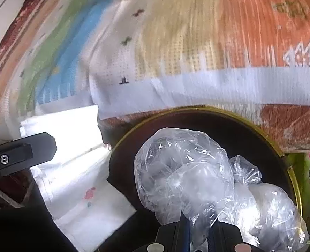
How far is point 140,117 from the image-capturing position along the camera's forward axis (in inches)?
10.89

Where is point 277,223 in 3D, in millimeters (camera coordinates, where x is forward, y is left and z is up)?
(110, -77, -61)

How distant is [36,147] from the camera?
12.1 centimetres

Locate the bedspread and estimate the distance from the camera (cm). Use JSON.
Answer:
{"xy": [268, 39], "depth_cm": 17.1}

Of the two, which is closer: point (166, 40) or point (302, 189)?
point (166, 40)

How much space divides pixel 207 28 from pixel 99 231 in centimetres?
21.3

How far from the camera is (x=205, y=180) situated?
0.11 m

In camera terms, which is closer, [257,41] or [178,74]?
[257,41]

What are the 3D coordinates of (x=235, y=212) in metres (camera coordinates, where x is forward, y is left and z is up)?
(0.112, -0.046, -0.050)

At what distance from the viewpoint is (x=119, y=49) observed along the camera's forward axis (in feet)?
0.83

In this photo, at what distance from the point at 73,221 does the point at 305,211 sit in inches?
16.69

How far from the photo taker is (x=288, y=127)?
208 millimetres

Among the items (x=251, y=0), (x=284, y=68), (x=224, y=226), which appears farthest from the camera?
(x=251, y=0)

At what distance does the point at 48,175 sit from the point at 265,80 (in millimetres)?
198

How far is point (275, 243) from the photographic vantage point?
0.10 m

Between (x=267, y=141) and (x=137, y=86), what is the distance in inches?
5.92

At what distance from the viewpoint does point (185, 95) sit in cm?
22.6

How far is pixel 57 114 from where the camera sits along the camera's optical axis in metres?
0.14
